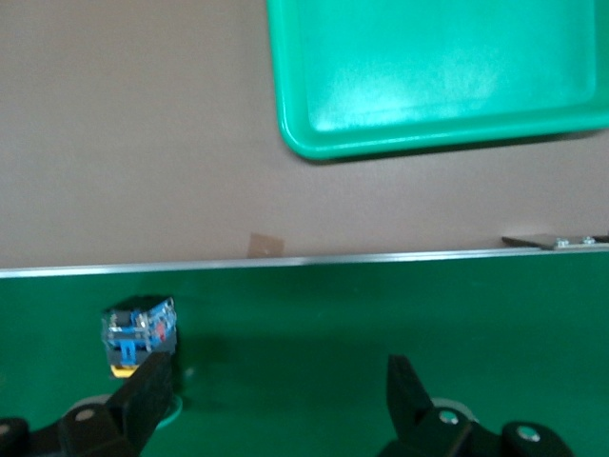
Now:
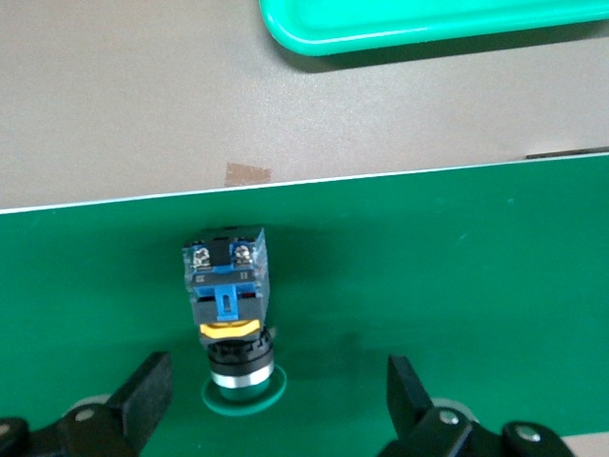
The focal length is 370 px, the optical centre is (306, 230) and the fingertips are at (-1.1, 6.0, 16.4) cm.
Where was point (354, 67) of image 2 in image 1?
[356, 162]
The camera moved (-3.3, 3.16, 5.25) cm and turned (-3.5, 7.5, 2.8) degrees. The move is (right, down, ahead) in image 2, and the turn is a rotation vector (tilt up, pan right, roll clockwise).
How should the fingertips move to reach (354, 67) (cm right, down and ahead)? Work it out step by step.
In image 1: (356, 162)
Lens distortion: small
Corrected for the turn = (356, 162) rotated by (3.5, -7.5, -2.8) degrees = (304, 138)
Parallax in y = 138 − 67 = 71 px
Pixels from centre = 138 − 230 = -92 px
Depth = (focal length × move down − pixels from centre × move ahead) ÷ parallax = (370 × 3.16 − (-92) × 5.25) ÷ 71 = (1169.2 − (-483)) ÷ 71 = 1652.2 ÷ 71 = 23.3 cm
Right of the camera = (x − centre x) × depth ÷ focal length = (354 − 306) × 23.3 ÷ 370 = 3.0 cm
Down from the camera = (y − centre y) × depth ÷ focal length = (67 − 230) × 23.3 ÷ 370 = -10.3 cm
From the fingertips = (right, down, depth) − fingertips = (3.0, -10.3, 23.3) − (-1.1, 6.0, 16.4) = (4.1, -16.3, 6.9) cm
Is that point where the fingertips would close? no
